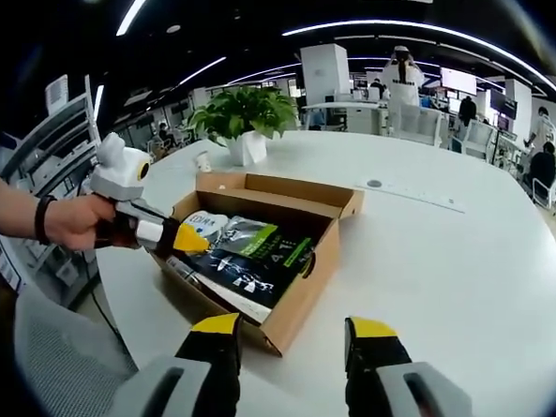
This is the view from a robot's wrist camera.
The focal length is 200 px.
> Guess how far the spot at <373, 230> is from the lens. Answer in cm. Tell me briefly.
The spot at <373, 230> appears at a camera distance of 32.0 cm.
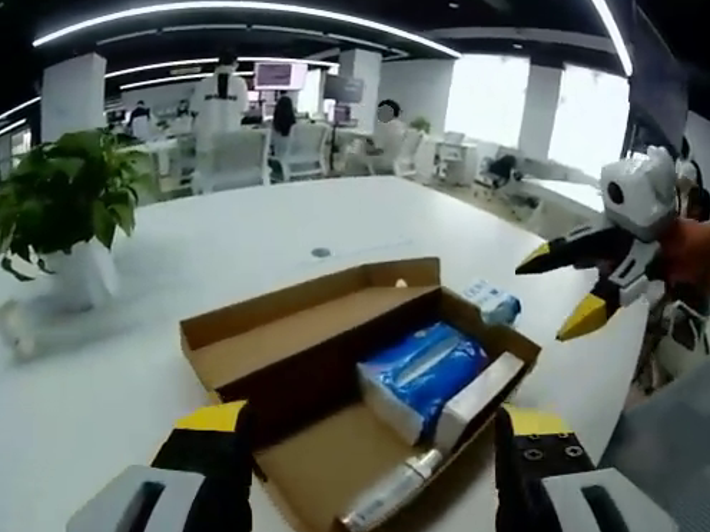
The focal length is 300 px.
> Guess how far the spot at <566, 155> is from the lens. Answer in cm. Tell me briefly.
The spot at <566, 155> appears at a camera distance of 372.4 cm.
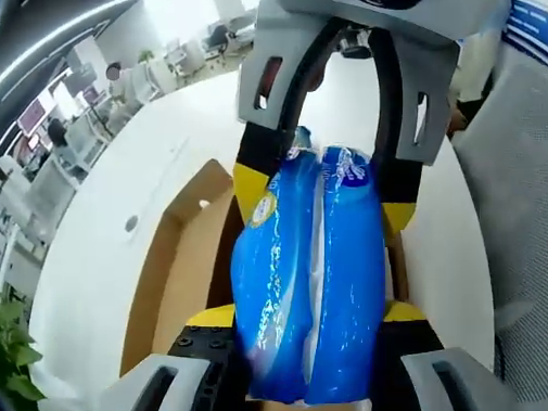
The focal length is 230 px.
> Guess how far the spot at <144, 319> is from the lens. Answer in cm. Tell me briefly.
The spot at <144, 319> appears at a camera distance of 23.5 cm.
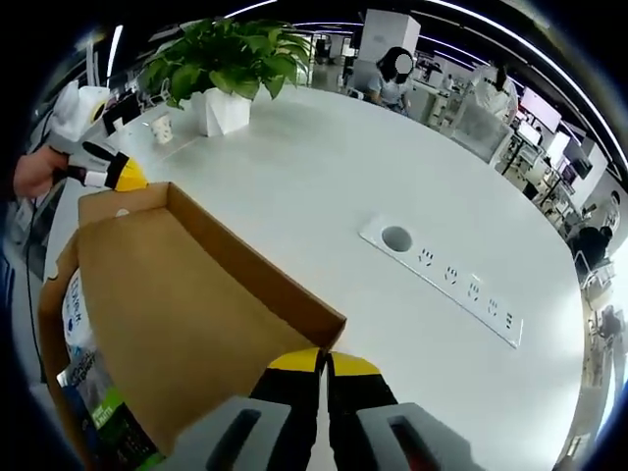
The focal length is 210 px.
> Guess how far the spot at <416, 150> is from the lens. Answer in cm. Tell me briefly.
The spot at <416, 150> appears at a camera distance of 42.0 cm.
